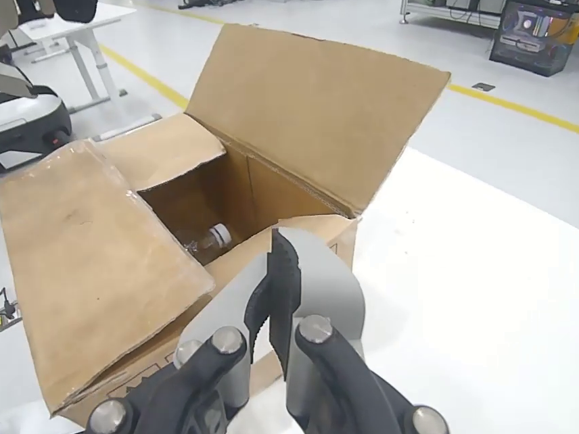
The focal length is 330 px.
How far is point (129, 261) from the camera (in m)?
0.239
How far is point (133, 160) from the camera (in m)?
0.362
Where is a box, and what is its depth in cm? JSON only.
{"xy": [271, 141], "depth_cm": 33.9}
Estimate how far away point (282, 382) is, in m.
0.340
